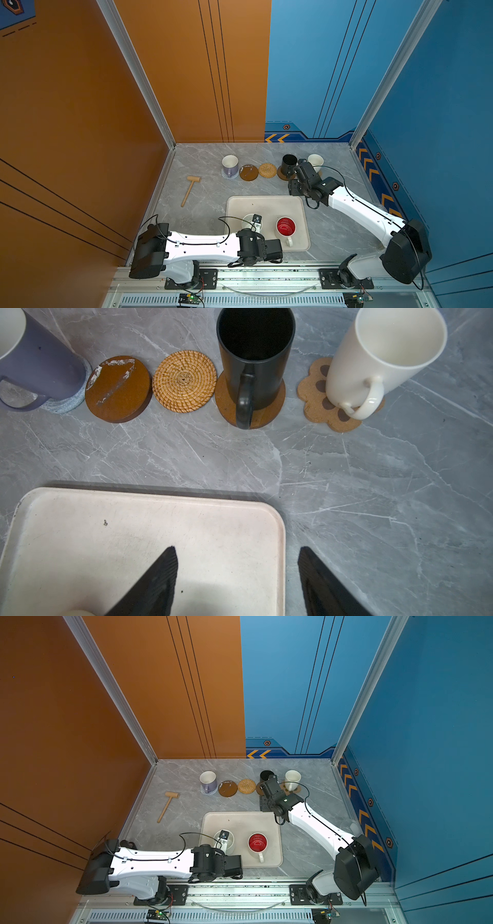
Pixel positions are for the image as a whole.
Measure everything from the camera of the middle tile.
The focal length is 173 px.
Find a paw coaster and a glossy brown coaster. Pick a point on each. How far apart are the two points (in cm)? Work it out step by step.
Paw coaster: pixel (311, 388), depth ≈ 26.8 cm
Glossy brown coaster: pixel (118, 388), depth ≈ 28.0 cm
Difference in the image plane ≈ 31.0 cm
Depth difference = 28.0 - 26.8 = 1.2 cm
Distance = √(difference in the image plane² + depth difference²) = √(31.0² + 1.2²) = 31.0 cm
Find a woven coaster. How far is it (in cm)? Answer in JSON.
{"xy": [70, 401], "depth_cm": 28.6}
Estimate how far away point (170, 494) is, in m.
0.254
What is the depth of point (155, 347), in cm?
30.7
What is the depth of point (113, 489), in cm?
26.0
